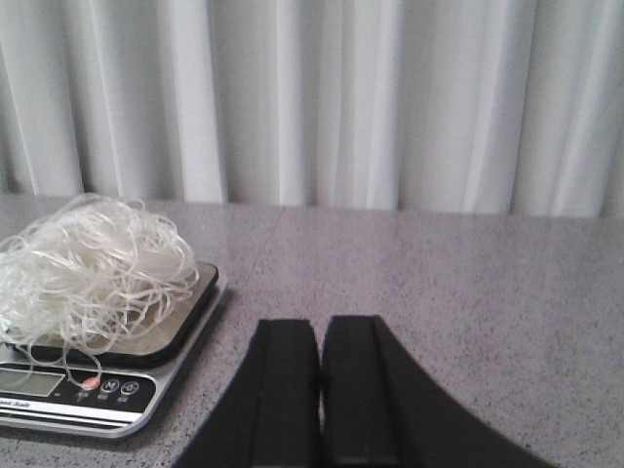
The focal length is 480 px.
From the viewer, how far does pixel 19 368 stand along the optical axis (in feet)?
1.197

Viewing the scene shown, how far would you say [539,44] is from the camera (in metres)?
0.632

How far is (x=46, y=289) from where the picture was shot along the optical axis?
362mm

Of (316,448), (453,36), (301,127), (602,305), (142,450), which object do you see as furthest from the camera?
(301,127)

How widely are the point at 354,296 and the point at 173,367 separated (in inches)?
8.01

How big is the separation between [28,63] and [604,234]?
840 millimetres

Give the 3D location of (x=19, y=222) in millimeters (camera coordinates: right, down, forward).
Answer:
(-404, 0, 677)

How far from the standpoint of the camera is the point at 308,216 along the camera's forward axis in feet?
2.303

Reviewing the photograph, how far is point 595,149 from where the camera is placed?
0.668 metres

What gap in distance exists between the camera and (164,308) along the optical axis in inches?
16.24

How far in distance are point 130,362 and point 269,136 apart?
0.446 m

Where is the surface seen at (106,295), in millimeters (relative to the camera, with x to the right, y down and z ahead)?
(-156, 56, 373)

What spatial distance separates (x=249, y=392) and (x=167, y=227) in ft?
1.231

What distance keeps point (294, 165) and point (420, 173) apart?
190mm

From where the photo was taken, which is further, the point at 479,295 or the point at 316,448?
the point at 479,295

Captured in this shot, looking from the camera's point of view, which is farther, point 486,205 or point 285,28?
point 486,205

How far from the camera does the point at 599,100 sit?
2.100 ft

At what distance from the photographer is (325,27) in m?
0.657

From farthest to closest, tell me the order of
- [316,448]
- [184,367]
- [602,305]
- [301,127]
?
[301,127], [602,305], [184,367], [316,448]

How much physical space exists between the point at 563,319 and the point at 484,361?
0.114 meters

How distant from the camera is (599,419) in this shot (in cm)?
34.8

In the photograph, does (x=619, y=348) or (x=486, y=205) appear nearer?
(x=619, y=348)

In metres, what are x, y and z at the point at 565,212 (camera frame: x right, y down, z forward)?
(0.373, -0.016, 0.707)
